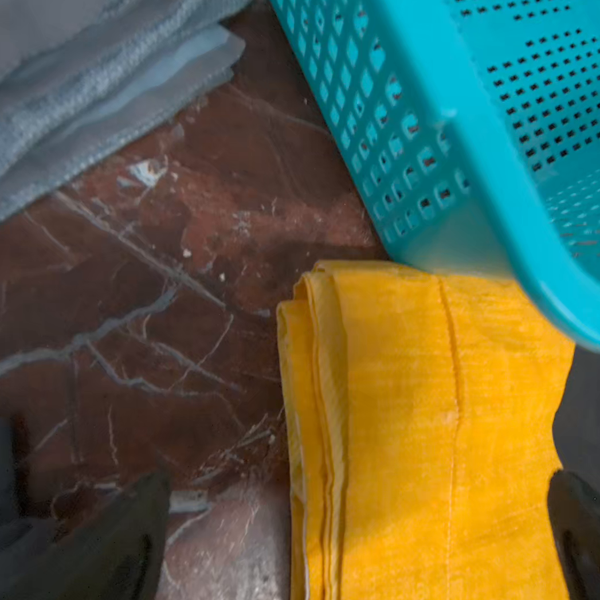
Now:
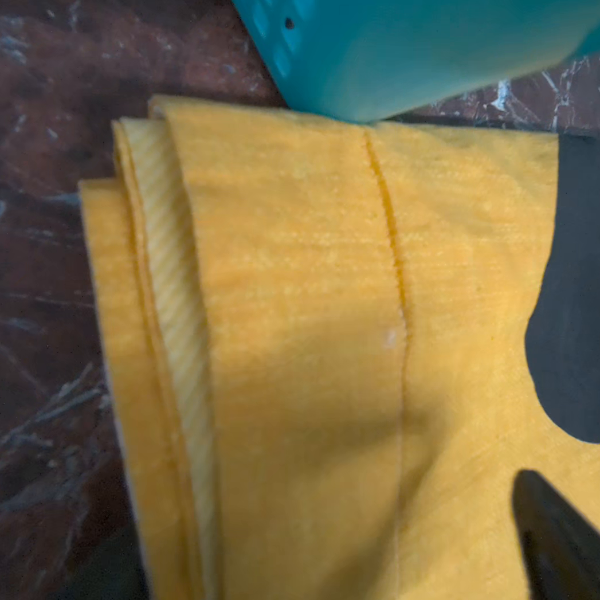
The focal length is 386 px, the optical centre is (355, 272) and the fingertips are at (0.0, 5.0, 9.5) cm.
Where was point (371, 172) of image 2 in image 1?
[442, 307]
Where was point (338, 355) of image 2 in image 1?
[415, 425]
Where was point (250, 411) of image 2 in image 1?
[366, 452]
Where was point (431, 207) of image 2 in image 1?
[480, 330]
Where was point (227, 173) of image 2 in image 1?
[363, 313]
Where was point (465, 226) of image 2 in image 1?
[504, 344]
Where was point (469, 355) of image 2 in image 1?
[503, 435]
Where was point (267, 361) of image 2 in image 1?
[377, 424]
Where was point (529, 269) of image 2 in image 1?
[553, 375]
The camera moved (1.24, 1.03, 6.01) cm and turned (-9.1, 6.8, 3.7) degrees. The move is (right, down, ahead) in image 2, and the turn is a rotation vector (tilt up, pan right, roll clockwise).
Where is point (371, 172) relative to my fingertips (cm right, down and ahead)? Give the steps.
Same point in image 1: (442, 307)
Lens distortion: small, but non-square pixels can throw off triangulation
Estimated depth ≈ 10.0 cm
Right of the camera ≈ 0.4 cm
Down from the camera ≈ -2.4 cm
From the fingertips = (right, down, depth) - fingertips = (0.4, -2.4, 10.0) - (0.0, 5.0, 9.5) = (0.4, -7.4, 0.5) cm
Between the fingers? no
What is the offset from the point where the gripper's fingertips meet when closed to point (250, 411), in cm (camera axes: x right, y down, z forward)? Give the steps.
Same point in image 1: (366, 452)
Lens distortion: small
Corrected for the turn = (366, 452) rotated by (9.1, -6.8, -3.7) degrees = (330, 383)
Parallax in x = 330 - 250 = 80 px
Pixels from centre = 330 - 355 = -25 px
Depth = (focal length × move right - pixels from centre × move ahead) / parallax = (386 × 1.24 - (-25) × 6.01) / 80 = (478.64 - (-150.25)) / 80 = 628.89 / 80 = 7.9 cm
Right of the camera ≈ -2.2 cm
Down from the camera ≈ 2.6 cm
From the fingertips = (right, down, depth) - fingertips = (-2.2, 2.6, 7.9) - (0.0, 5.0, 9.5) = (-2.2, -2.4, -1.6) cm
Between the fingers? no
